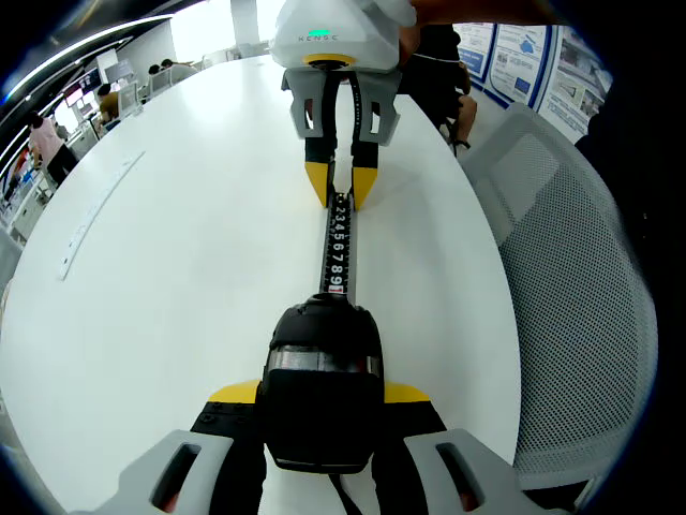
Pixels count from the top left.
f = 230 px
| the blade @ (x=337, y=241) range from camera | 19 cm |
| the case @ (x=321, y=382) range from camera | 7 cm |
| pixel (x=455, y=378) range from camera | 14 cm |
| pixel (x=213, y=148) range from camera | 29 cm |
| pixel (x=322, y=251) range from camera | 20 cm |
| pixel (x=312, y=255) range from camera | 19 cm |
